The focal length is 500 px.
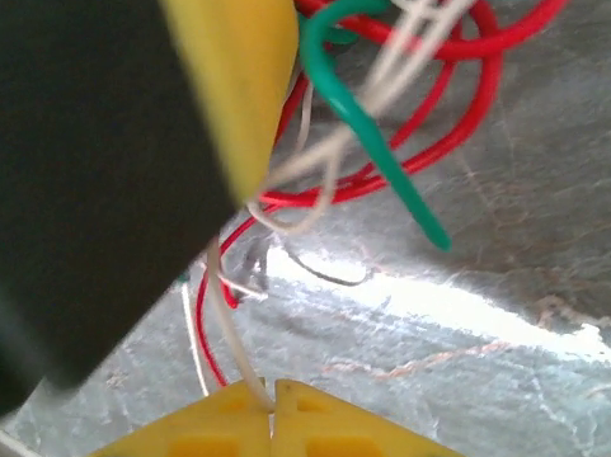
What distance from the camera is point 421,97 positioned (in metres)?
0.112

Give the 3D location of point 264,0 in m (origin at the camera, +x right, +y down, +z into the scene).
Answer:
(-0.006, -0.032, 0.068)

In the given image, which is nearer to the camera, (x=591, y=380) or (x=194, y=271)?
(x=591, y=380)

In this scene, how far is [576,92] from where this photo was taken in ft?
0.323

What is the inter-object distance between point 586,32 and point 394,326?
3.06 inches

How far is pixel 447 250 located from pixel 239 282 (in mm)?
64

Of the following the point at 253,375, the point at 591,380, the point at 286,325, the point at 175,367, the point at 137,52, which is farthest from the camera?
the point at 175,367

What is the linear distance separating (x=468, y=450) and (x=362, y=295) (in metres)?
0.047

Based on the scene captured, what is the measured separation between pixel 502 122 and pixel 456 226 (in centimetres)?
2.5

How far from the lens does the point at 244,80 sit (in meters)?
0.062

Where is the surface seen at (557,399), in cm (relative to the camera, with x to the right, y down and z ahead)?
(5.7, 3.9, 11.6)

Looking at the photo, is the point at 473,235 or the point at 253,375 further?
the point at 473,235

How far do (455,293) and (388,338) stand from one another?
0.023 metres

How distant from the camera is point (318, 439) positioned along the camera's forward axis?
72 millimetres

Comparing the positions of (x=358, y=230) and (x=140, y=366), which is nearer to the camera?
(x=358, y=230)

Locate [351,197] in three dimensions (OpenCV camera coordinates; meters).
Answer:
(0.011, -0.008, 0.122)

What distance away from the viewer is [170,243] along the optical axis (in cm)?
5.9

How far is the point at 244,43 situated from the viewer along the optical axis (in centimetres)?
6.1

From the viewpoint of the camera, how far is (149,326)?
6.95 inches

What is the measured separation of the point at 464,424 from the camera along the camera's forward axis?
0.422 ft

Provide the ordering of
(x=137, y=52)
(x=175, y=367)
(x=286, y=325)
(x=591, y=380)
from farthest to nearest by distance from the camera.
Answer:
(x=175, y=367) → (x=286, y=325) → (x=591, y=380) → (x=137, y=52)

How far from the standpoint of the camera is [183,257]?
6.2 centimetres
